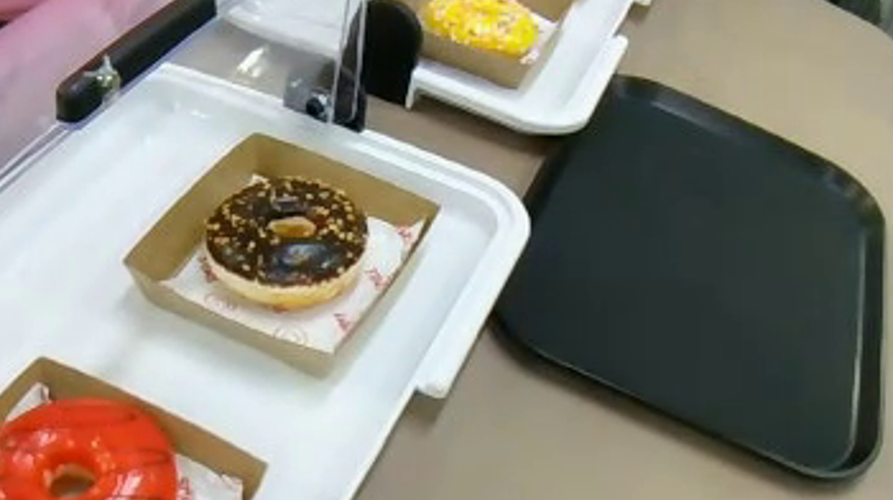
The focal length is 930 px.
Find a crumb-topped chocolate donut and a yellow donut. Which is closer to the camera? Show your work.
Crumb-topped chocolate donut: at (289, 233), depth ≈ 52.9 cm
Yellow donut: at (480, 16), depth ≈ 69.8 cm
Compare the depths: 52.9 < 69.8
Answer: crumb-topped chocolate donut
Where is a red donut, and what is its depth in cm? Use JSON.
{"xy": [72, 475], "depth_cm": 41.0}
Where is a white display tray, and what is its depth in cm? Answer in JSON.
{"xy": [26, 281], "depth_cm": 52.5}
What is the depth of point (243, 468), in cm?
43.3
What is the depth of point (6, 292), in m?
0.518
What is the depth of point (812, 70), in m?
0.787
